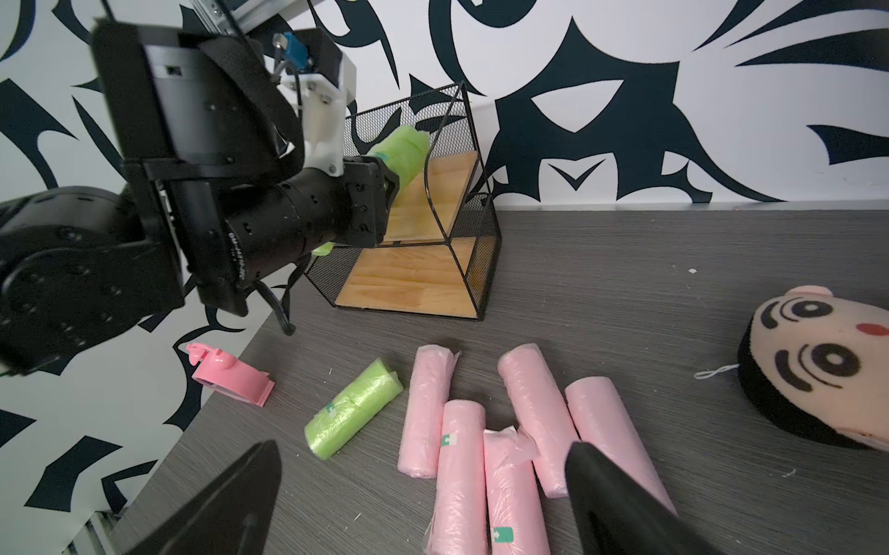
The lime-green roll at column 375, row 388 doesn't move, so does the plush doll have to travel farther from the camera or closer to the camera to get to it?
farther

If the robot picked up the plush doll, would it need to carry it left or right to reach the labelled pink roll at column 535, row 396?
left

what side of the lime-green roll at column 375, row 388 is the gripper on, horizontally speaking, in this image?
right

